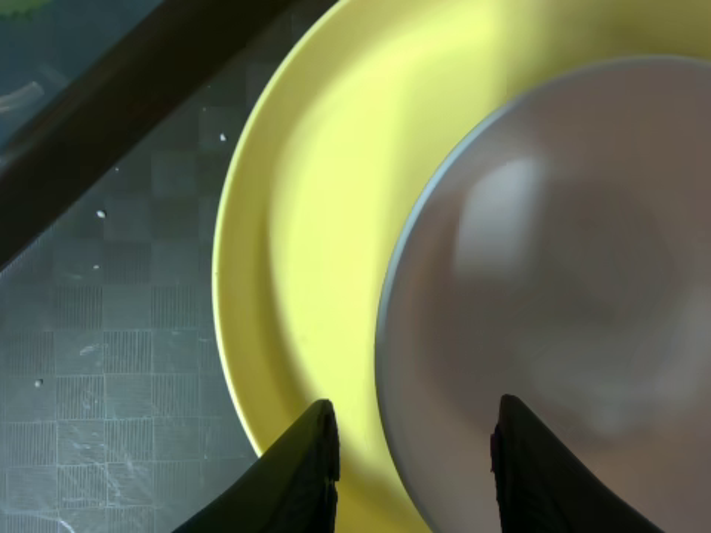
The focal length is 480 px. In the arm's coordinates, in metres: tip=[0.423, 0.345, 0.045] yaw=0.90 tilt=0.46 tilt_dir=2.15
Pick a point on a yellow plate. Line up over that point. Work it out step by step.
Yellow plate: at (400, 71)
Where the gripper would land: (394, 410)
Error right in the image ~ 0.002 m
Error up in the image ~ 0.089 m
Image right, in the arm's axes = (cos(yaw), sin(yaw)) = (cos(0.90), sin(0.90)) = (0.622, 0.783)
Image up, in the arm's axes = (-sin(yaw), cos(yaw)) = (-0.783, 0.622)
Move = error right * image right + error up * image up = 0.002 * (0.622, 0.783) + 0.089 * (-0.783, 0.622) = (-0.068, 0.057) m
Target = tip + move = (0.423, 0.345) + (-0.068, 0.057) = (0.355, 0.402) m
Length of the move = sqrt((-0.068)**2 + 0.057**2) = 0.089 m
Lined up already (within 0.02 m)? 0.089 >= 0.02, so no
